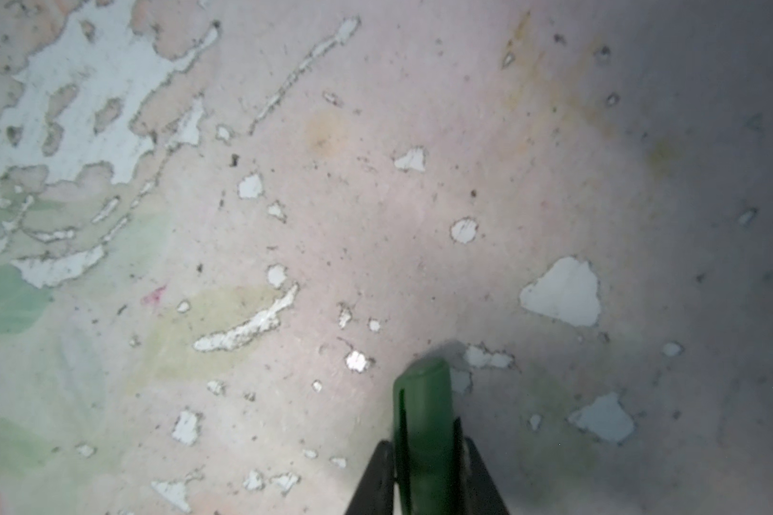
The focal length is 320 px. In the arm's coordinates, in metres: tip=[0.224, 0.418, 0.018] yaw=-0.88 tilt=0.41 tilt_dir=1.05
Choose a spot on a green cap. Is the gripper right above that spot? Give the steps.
Green cap: pixel (422, 394)
Spot straight below the gripper: (416, 457)
Error right in the picture ~ 0.002 m
Error up in the picture ~ 0.020 m
Picture right, in the arm's axes = (cos(yaw), sin(yaw)) = (cos(-0.88), sin(-0.88)) = (0.637, -0.771)
Picture up, in the arm's axes = (-sin(yaw), cos(yaw)) = (0.771, 0.637)
Move = error right * picture right + error up * picture up = 0.002 * (0.637, -0.771) + 0.020 * (0.771, 0.637) = (0.017, 0.011) m
New position = tip + move = (0.224, 0.418) + (0.017, 0.011) = (0.241, 0.429) m
Distance to move = sqrt(0.017**2 + 0.011**2) = 0.02025 m
Lined up (within 0.02 m)? 0.02025 >= 0.02, so no
